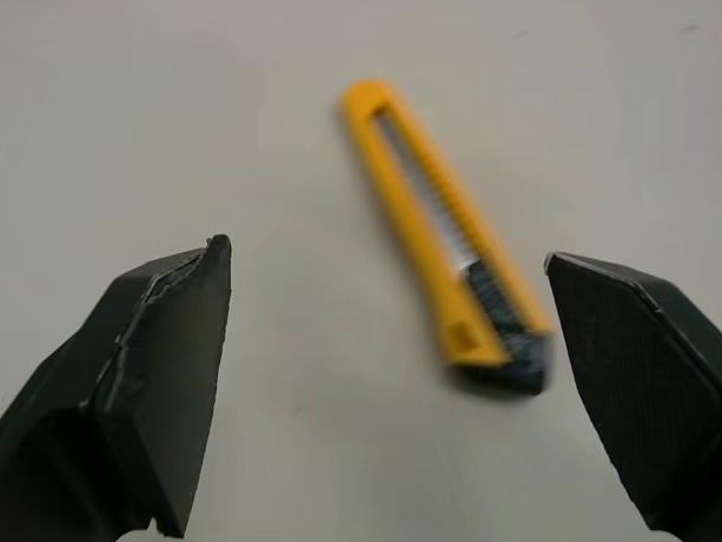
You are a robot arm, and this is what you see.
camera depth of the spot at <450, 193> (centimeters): 18
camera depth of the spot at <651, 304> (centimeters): 7
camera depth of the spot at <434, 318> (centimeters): 16
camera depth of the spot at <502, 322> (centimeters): 15
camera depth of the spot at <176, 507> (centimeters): 6
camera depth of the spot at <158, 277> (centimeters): 7
